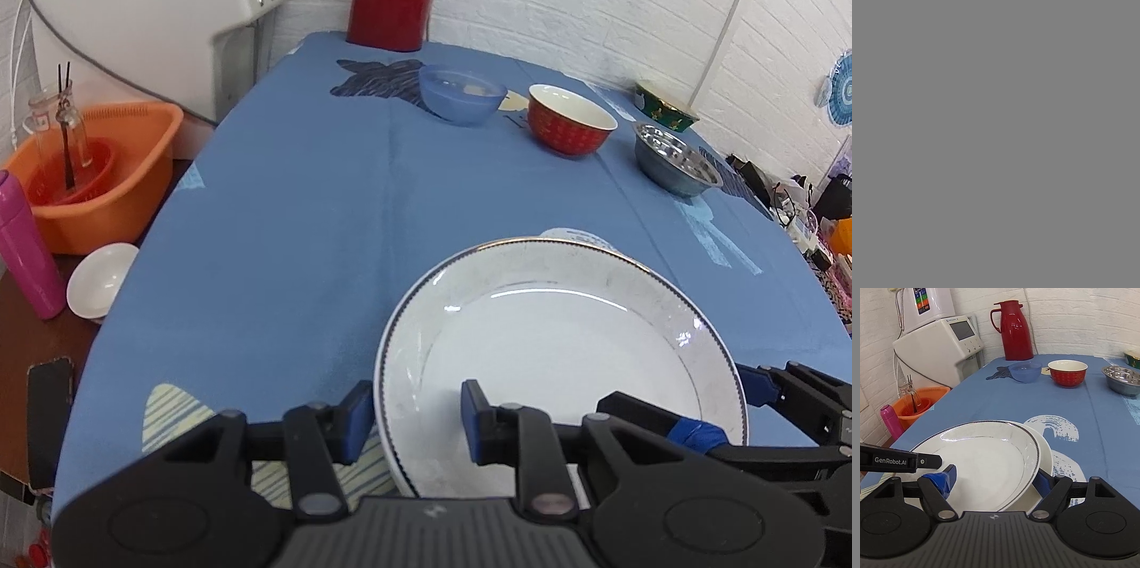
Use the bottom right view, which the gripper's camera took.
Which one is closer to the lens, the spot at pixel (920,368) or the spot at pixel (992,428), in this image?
Out of the spot at pixel (920,368) and the spot at pixel (992,428), closest to the camera is the spot at pixel (992,428).
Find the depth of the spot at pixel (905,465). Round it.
The camera is separated from the spot at pixel (905,465) by 0.12 metres.
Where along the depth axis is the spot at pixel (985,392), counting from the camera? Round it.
The camera is separated from the spot at pixel (985,392) by 0.45 metres.
